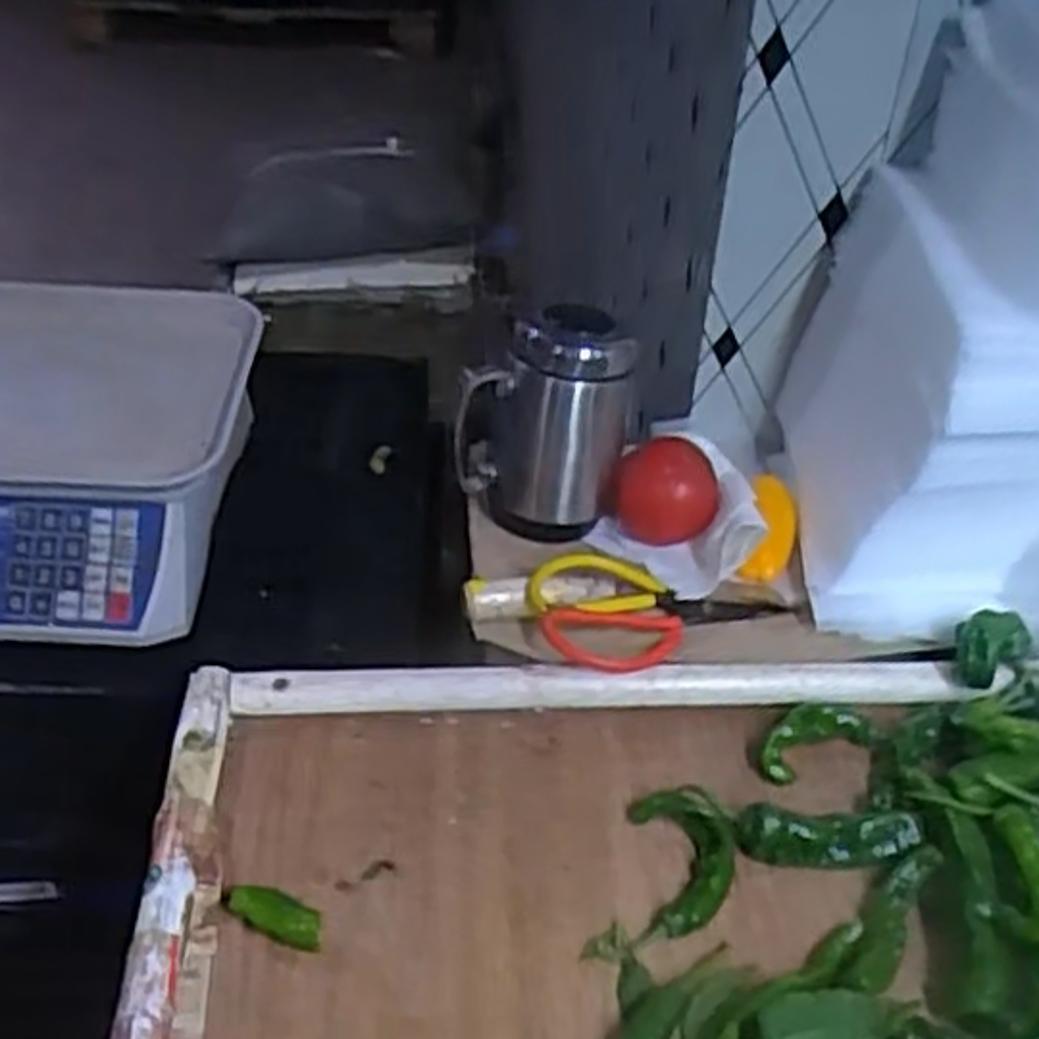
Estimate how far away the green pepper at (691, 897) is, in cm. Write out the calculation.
Endpoints: (674, 787), (620, 961)
Real span ≈ 9.3 cm
Span in pixels = √((674 - 620)² + (961 - 787)²) = 182 px
Focal length ≈ 1220 px
Distance from the camera = focal length · real span / span in pixels = 1220 · 9.3 / 182 = 62.3 cm
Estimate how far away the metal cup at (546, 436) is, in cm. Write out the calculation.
Endpoints: (549, 305), (549, 540)
Real span ≈ 15.6 cm
Span in pixels = 540 - 305 = 235 px
Distance from the camera = focal length · real span / span in pixels = 1220 · 15.6 / 235 = 81.0 cm
